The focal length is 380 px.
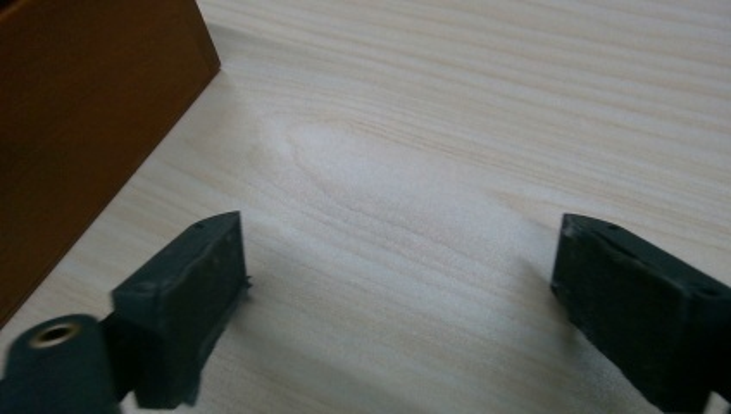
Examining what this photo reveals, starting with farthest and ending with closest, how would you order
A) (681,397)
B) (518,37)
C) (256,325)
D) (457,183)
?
(518,37)
(457,183)
(256,325)
(681,397)

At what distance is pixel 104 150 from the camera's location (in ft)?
0.352

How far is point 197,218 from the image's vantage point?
112mm

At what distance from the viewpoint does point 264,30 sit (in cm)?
15.3

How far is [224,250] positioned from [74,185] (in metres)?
0.059

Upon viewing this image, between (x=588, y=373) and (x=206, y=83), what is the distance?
15.0 centimetres

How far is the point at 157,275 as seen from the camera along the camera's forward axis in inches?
2.39

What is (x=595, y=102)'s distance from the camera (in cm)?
13.2

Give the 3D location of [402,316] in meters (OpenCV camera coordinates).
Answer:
(0.010, 0.028, 0.097)

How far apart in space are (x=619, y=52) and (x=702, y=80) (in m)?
0.029

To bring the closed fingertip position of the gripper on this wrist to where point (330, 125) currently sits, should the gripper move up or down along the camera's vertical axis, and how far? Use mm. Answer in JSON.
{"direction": "up", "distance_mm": 37}

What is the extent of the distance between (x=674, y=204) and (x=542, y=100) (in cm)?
5.2

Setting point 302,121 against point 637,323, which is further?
point 302,121

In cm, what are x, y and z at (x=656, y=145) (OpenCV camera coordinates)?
(9.7, -2.1, 12.3)

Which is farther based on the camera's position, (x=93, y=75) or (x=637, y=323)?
(x=93, y=75)

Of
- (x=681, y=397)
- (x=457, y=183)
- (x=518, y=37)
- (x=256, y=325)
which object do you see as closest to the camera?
(x=681, y=397)

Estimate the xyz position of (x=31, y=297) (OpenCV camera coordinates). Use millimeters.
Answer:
(-90, 24, 100)

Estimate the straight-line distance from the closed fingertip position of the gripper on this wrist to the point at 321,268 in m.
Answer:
0.024

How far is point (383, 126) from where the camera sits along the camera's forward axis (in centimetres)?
12.8

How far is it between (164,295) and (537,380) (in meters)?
0.084

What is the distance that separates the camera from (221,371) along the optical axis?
0.298 feet

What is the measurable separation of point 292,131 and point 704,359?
115mm

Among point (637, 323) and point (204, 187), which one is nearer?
point (637, 323)

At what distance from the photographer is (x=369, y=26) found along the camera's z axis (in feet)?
0.505

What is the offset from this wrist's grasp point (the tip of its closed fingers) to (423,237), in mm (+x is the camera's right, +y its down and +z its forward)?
(8, 0, -4)

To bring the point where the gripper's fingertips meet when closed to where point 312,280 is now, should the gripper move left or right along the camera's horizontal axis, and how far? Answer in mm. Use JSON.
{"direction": "left", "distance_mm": 23}

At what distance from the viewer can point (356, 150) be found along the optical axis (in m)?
0.123
